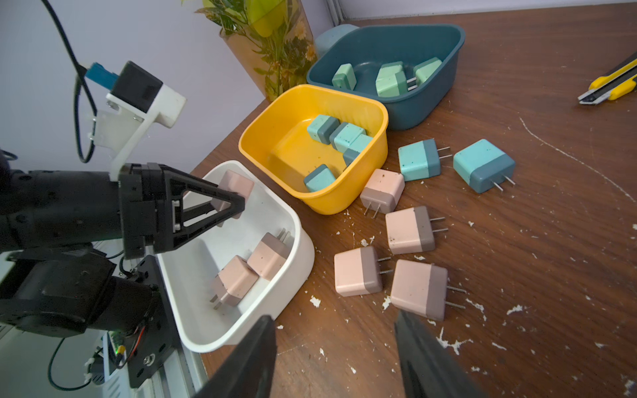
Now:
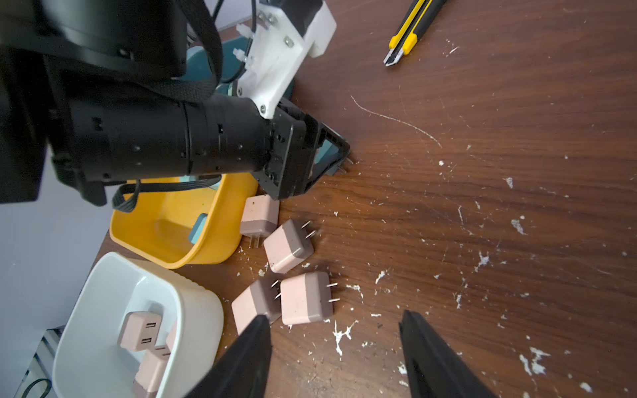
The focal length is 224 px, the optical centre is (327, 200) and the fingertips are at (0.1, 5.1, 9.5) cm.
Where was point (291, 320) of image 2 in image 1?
[400, 301]
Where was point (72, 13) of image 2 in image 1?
out of view
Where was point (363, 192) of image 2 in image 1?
[513, 216]
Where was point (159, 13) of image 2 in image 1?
out of view
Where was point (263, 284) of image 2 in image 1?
[375, 253]
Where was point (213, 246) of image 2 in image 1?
[332, 197]
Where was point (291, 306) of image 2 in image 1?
[406, 288]
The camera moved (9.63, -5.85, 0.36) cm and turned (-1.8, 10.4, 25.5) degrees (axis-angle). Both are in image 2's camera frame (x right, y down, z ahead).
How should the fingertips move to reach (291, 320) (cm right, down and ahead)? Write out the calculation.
Same point in image 1: (400, 301)
Lens distortion: small
With the camera's turn undone = (400, 301) rotated by (1.8, -10.4, -25.5) degrees = (390, 258)
Parallax in x = 390 - 291 = 99 px
Pixels from centre = 390 - 327 = 63 px
Depth = (focal length × move right - pixels from centre × move ahead) / parallax = (224 × 9.63 - 63 × 0.36) / 99 = (2157.12 - 22.68) / 99 = 2134.44 / 99 = 21.6 cm
Right of the camera ≈ -3.6 cm
Down from the camera ≈ 10.8 cm
From the fingertips = (right, down, depth) - fingertips = (-3.6, 10.8, 21.6) - (0.1, 5.1, 9.5) = (-3.7, 5.7, 12.1) cm
Between the fingers? no
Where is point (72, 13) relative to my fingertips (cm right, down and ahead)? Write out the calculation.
Same point in image 1: out of view, so can't triangulate
Depth by eye ≈ 9.9 cm
Right of the camera ≈ -11.4 cm
Down from the camera ≈ -7.7 cm
From the fingertips = (right, down, depth) - fingertips = (-11.4, -7.7, 9.9) - (0.1, 5.1, 9.5) = (-11.5, -12.8, 0.4) cm
Between the fingers? no
